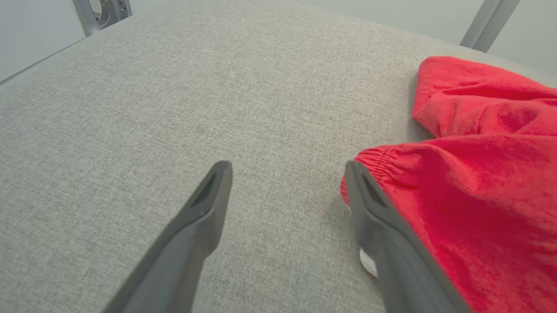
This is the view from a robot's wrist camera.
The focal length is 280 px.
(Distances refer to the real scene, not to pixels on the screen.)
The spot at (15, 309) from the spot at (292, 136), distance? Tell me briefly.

I get 18.5 centimetres.

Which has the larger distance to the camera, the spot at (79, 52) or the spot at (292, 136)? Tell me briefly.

the spot at (79, 52)

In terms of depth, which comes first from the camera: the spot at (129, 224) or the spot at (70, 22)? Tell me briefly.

The spot at (129, 224) is in front.

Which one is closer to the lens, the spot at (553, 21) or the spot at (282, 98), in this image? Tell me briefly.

I'd say the spot at (282, 98).

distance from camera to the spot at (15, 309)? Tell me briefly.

The camera is 13.6 centimetres from the spot at (15, 309).

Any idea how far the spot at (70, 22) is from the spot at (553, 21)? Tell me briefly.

My estimate is 117.3 centimetres.

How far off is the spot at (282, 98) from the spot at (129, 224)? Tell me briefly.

I get 14.7 centimetres.

